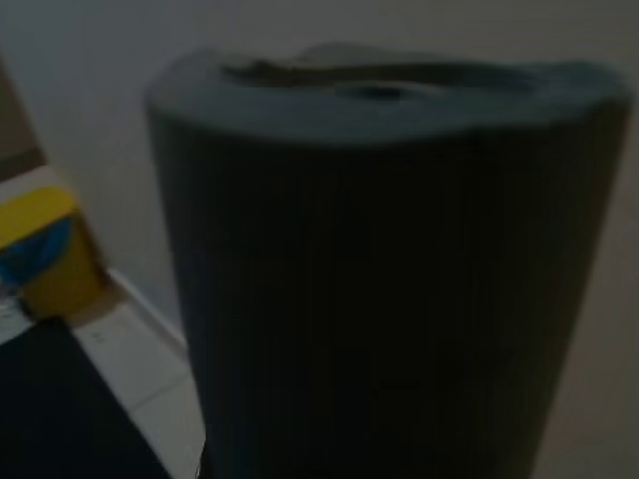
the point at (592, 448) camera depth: 0.405 meters
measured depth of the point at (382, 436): 0.099 meters
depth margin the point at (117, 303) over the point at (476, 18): 1.051 meters
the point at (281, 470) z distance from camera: 0.099 meters
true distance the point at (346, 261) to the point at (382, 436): 0.034 meters
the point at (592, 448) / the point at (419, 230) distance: 0.363 meters
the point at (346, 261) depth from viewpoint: 0.114 meters
